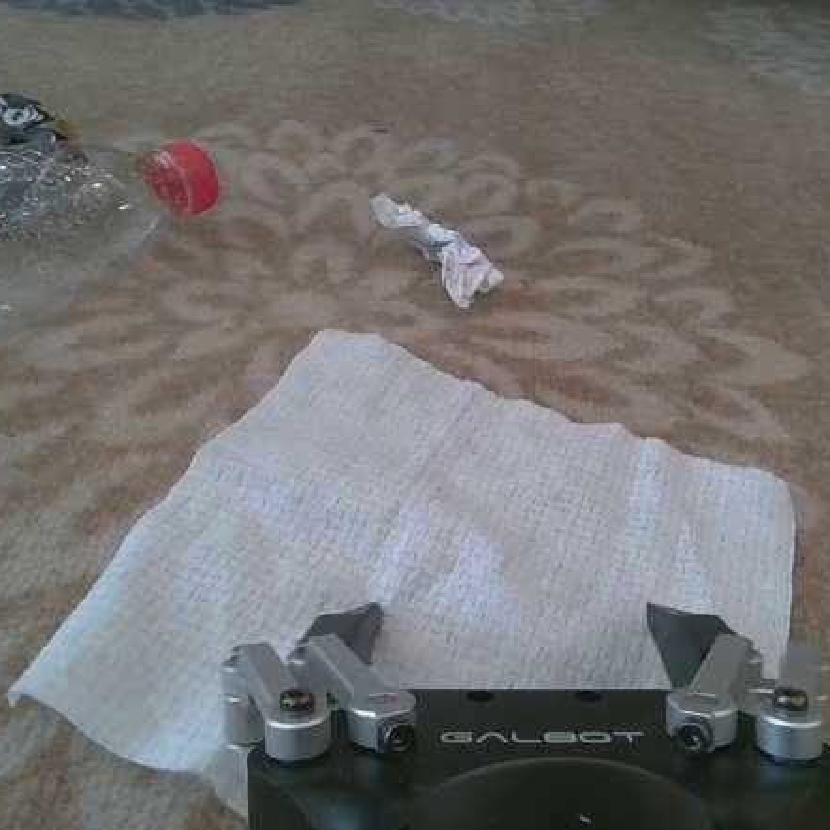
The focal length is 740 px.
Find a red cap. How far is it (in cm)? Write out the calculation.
Pixel: (181, 174)
Edge pixels: (154, 193), (213, 163)
Apparent size = sqrt((213 - 154)^2 + (193 - 163)^2) = 66 px
Real size ≈ 3.1 cm
Depth = focal length * real size / apparent size = 740 * 3.1 / 66 = 34.8 cm
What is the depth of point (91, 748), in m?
0.185
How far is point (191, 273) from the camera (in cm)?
34.2
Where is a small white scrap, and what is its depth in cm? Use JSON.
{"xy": [465, 271], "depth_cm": 35.1}
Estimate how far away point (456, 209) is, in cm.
41.8
